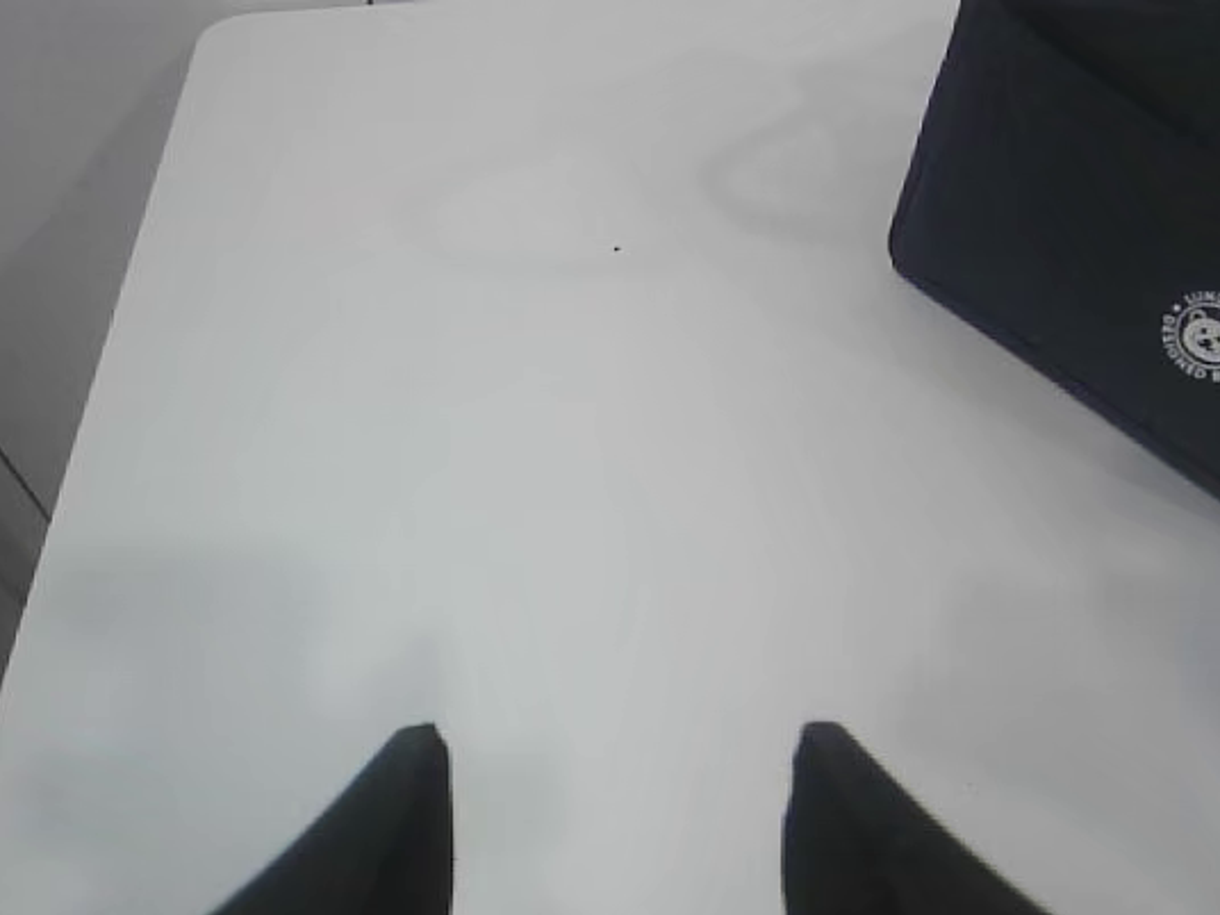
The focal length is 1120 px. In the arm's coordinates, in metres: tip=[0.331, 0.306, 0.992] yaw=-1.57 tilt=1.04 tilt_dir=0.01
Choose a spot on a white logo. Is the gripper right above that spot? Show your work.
White logo: pixel (1212, 331)
Where the gripper would land: below the image
Offset right in the image ≈ 0.187 m
Offset up in the image ≈ 0.216 m
Image right, in the arm's axes = (cos(yaw), sin(yaw)) = (cos(-1.57), sin(-1.57)) = (0.001, -1.000)
Image up, in the arm's axes = (-sin(yaw), cos(yaw)) = (1.000, 0.001)
Move = offset right × image right + offset up × image up = 0.187 × (0.001, -1.000) + 0.216 × (1.000, 0.001) = (0.216, -0.187) m
Target = tip + move = (0.331, 0.306) + (0.216, -0.187) = (0.547, 0.119) m
Distance to move = √(0.216² + (-0.187)²) = 0.286 m
Lined up (within 0.02 m)? 0.286 ≥ 0.02, so no
